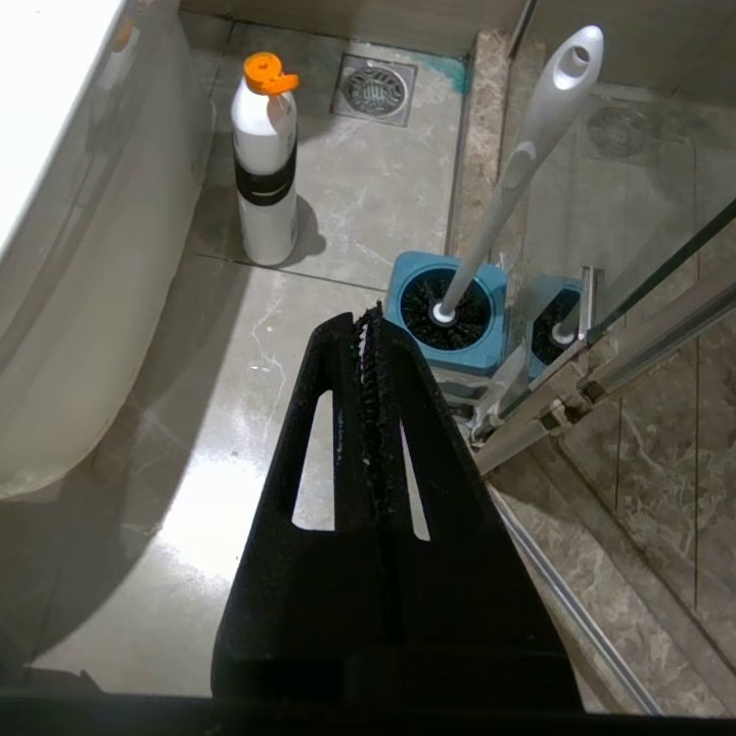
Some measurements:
- the white bottle at (262, 100) span across: 2.1 in
- depth to the toilet brush at (448, 292): 21.2 in
- the toilet brush at (448, 292) ↔ the white bottle at (262, 100) distance: 8.5 in
- which nearer the brush handle at (570, 73) vs the white bottle at (262, 100): the brush handle
